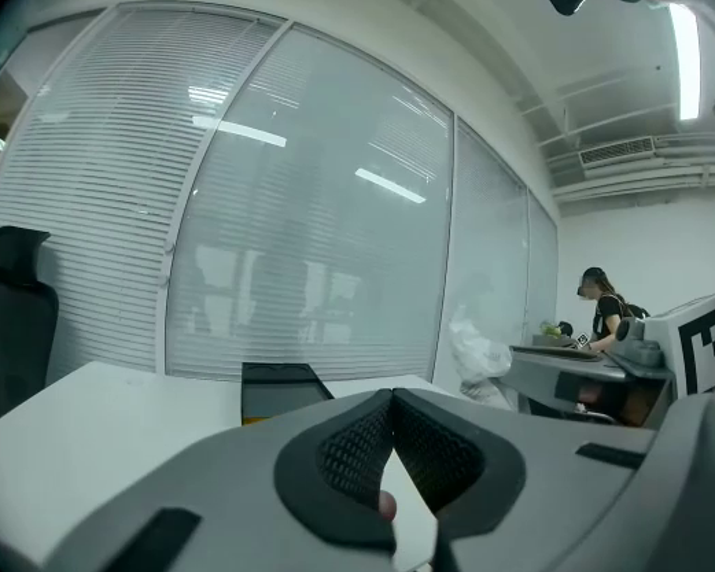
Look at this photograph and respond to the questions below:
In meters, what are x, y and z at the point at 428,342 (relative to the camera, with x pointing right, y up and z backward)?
(0.329, -0.263, -0.903)

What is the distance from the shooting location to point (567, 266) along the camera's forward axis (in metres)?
1.78

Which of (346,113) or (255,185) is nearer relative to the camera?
(255,185)

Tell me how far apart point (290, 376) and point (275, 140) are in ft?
2.48

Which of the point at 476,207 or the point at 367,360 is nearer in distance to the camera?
the point at 367,360

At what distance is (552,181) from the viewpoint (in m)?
1.86

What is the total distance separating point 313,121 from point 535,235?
6.544ft

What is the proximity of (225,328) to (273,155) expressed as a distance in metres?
0.58

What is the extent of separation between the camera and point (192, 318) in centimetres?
54.1

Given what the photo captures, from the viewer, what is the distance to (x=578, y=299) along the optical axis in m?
1.64

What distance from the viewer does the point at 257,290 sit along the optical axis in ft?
2.05

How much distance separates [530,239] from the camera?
4.641ft

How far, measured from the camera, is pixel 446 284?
93.2 centimetres

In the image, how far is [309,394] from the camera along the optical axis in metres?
0.47

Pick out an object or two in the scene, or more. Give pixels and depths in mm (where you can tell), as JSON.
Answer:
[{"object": "box", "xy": [284, 392], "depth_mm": 457}, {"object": "person", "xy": [607, 313]}]

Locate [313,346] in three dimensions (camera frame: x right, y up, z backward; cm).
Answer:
(-15.3, -20.6, -69.6)

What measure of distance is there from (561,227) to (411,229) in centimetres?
266.9

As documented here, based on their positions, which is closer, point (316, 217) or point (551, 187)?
point (316, 217)
